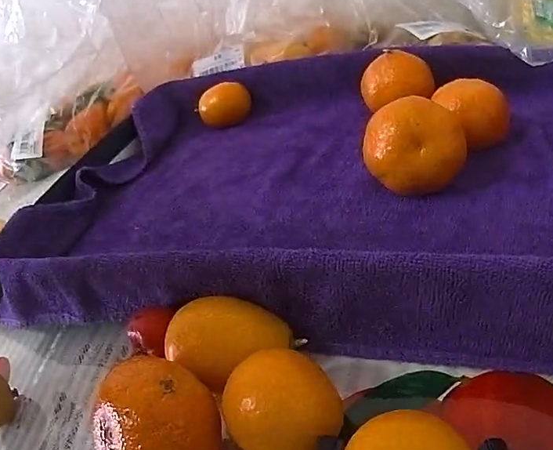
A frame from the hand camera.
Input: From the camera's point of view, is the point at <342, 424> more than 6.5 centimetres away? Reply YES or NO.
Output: YES
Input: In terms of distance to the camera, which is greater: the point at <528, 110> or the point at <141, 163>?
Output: The point at <141, 163>
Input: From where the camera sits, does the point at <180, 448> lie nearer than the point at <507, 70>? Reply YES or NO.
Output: YES
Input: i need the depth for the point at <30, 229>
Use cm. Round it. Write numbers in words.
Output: Twenty-six centimetres
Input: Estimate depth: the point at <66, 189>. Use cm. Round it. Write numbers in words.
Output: Twenty-nine centimetres
